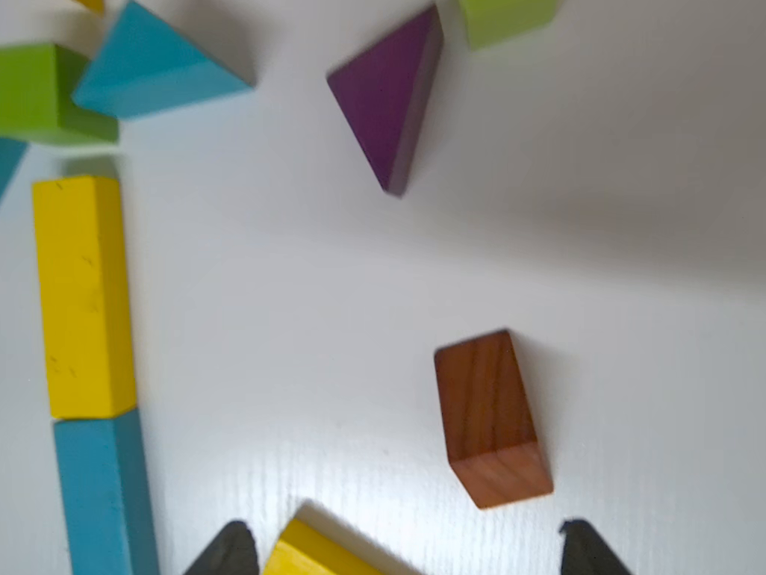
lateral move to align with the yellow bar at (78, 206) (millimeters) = left by 129
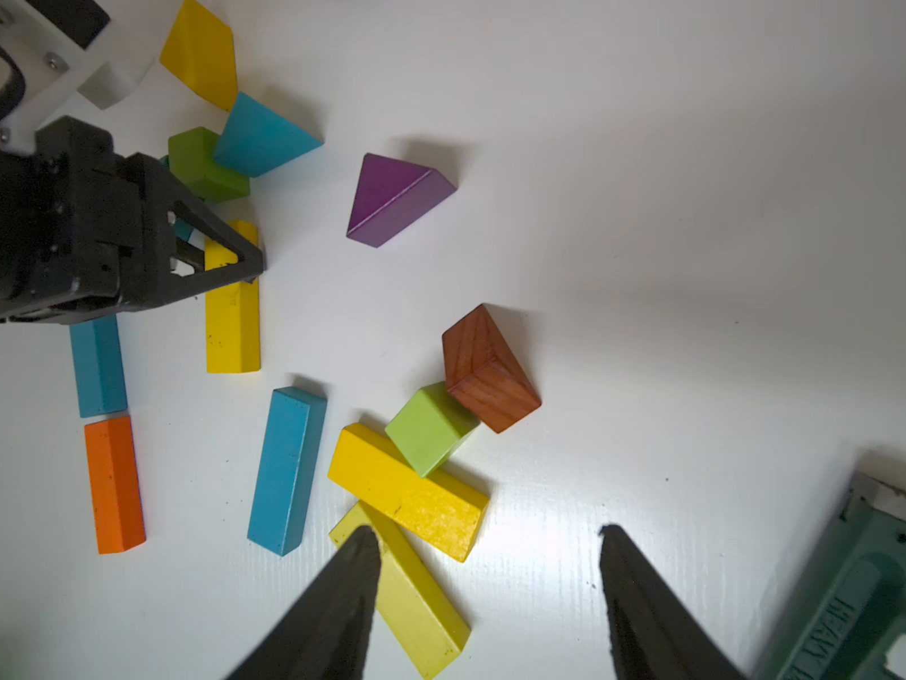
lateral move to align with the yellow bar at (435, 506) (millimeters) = left by 25
